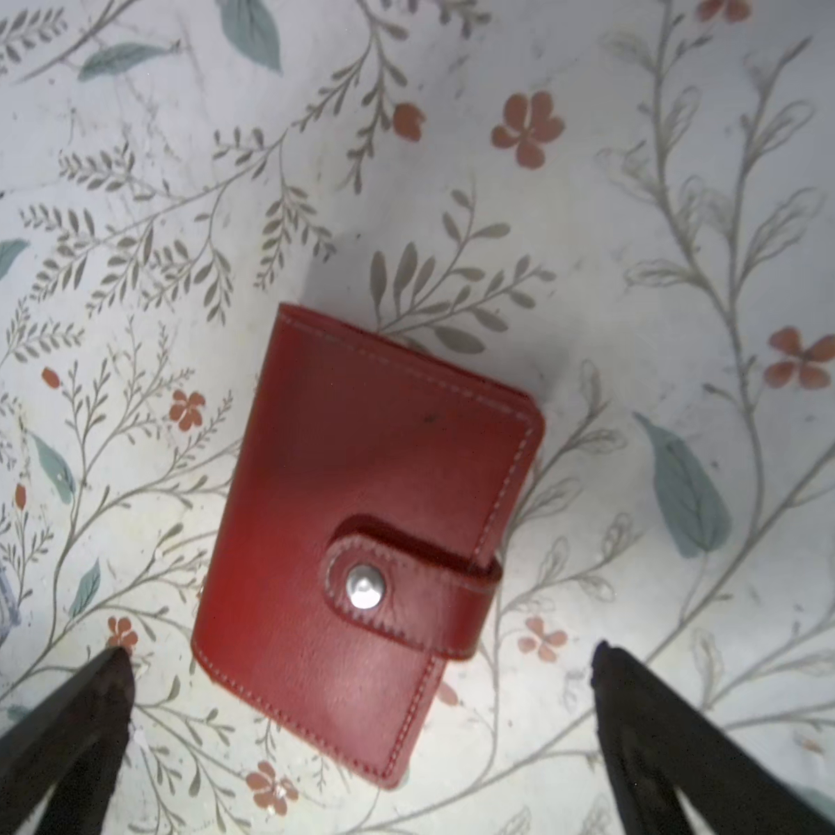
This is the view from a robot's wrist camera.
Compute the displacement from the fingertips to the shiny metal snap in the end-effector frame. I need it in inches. 0.0 inches to the right, 0.1 inches up and 0.8 inches forward.
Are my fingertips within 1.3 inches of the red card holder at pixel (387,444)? No.
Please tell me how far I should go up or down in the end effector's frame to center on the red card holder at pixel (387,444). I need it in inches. 1.2 inches up.
